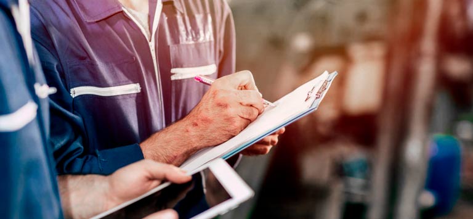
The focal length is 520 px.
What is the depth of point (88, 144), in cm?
87.1
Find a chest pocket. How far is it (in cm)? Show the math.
Location: (190, 59)
Endpoints: (183, 116), (194, 15)
Size in pixels = √((194 − 183)² + (116 − 15)²) = 102 px
Physical size ≈ 18.3 cm
Distance = focal length × physical size / size in pixels = 520 × 18.3 / 102 = 93.3 cm
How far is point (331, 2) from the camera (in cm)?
117.6
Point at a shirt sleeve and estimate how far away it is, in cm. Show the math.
Location: (71, 122)
Endpoints: (31, 10), (98, 173)
Size in pixels = √((98 − 31)² + (173 − 10)²) = 176 px
Physical size ≈ 28.4 cm
Distance = focal length × physical size / size in pixels = 520 × 28.4 / 176 = 83.9 cm
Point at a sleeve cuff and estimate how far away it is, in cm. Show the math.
Location: (118, 157)
Endpoints: (98, 164), (140, 150)
Size in pixels = √((140 − 98)² + (164 − 150)²) = 44 px
Physical size ≈ 7.4 cm
Distance = focal length × physical size / size in pixels = 520 × 7.4 / 44 = 87.5 cm
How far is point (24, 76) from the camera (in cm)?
68.6
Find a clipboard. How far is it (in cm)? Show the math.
Location: (242, 142)
Endpoints: (185, 169), (337, 73)
Size in pixels = √((337 − 185)² + (169 − 73)²) = 180 px
Physical size ≈ 28.8 cm
Distance = focal length × physical size / size in pixels = 520 × 28.8 / 180 = 83.2 cm
